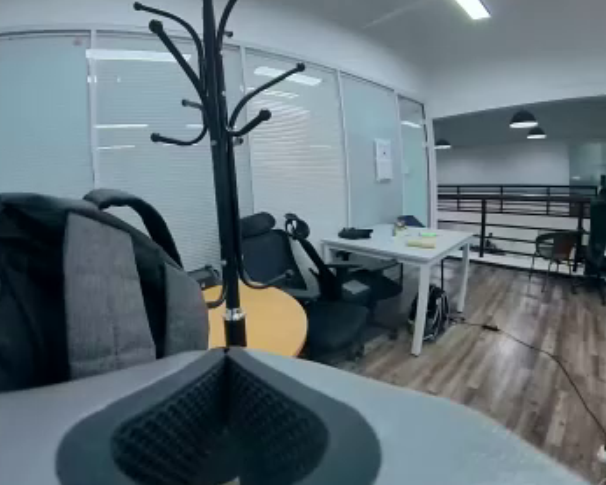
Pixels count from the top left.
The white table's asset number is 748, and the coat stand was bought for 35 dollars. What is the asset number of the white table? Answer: It is 748.
distance the spot at <167, 216> and the point @ <223, 133>
I need it in feet. Number only. Answer: 4.0
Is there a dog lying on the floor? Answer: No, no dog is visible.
Tell me the distance from the viewpoint to the point @ <223, 133>. I need it in feet. Number only. Answer: 1.5
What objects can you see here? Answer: There is a coat stand, a grey and black bag, a round yellowish table, office chairs, a white table, a backpack on the floor, a railing and hanging lamps.
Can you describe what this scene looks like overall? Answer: This is an indoor office space with a wood-look floor and a row of glass panels, some with blinds behind them. There is furniture around the room, including a white table, black office chairs and a black coat stand close to the camera. The view continues to a railing and hanging lamps in the background.
how far past the spot at <135, 14> is the spot at <410, 70>, depth-wise
I need it in feet. Number only. Answer: 7.0
